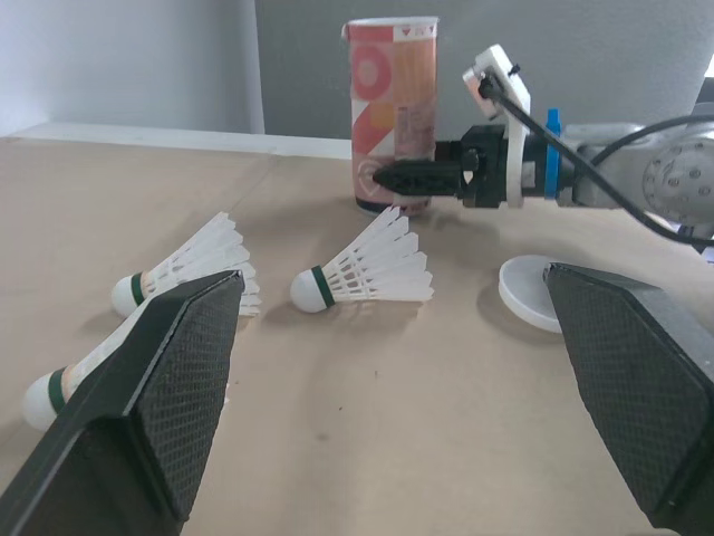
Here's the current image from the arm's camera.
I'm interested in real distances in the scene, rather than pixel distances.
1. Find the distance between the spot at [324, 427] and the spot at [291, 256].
About 14.8 centimetres.
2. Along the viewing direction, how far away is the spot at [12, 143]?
Depth: 56.6 centimetres.
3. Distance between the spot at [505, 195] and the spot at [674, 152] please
Roughly 10.1 centimetres in a straight line.
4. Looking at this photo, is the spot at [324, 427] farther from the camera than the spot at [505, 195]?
No
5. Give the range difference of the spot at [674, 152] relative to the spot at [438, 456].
About 7.6 centimetres further away.
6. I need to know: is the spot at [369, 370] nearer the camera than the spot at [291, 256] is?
Yes
